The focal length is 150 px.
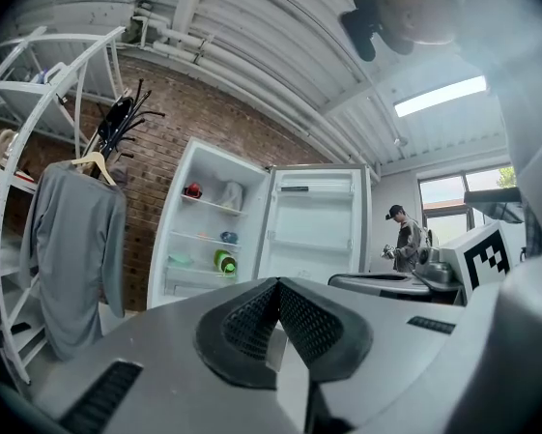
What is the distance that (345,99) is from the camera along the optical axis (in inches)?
51.56

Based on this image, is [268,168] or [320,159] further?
[320,159]

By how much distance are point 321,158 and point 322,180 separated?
1.773 metres

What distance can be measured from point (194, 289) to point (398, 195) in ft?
11.316

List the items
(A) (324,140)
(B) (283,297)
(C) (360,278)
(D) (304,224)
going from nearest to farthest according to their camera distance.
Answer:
(B) (283,297) → (C) (360,278) → (D) (304,224) → (A) (324,140)

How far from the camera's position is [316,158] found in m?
2.068

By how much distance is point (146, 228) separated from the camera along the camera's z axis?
0.903 m

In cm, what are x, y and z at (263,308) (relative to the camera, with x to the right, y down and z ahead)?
(-0.6, 6.2, 9.0)

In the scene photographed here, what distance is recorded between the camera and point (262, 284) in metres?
0.102

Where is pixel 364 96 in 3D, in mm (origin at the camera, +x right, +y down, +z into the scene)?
(1065, -1373, 1156)

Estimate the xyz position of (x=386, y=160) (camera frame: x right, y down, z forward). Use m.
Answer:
(2.431, -1.148, 2.406)

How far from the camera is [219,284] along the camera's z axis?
74.3 centimetres

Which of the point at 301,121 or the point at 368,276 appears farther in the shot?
the point at 301,121

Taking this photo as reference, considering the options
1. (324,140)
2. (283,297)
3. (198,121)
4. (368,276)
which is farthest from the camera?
(324,140)

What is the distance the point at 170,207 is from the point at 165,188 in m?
0.621

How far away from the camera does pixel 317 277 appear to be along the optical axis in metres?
0.561

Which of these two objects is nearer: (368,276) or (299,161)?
(368,276)

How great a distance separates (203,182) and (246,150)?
0.648 meters

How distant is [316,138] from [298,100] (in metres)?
0.708

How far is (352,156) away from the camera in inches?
82.24

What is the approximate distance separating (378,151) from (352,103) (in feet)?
4.629

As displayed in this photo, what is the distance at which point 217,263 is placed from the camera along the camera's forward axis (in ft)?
2.831

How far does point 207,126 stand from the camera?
1.175 metres
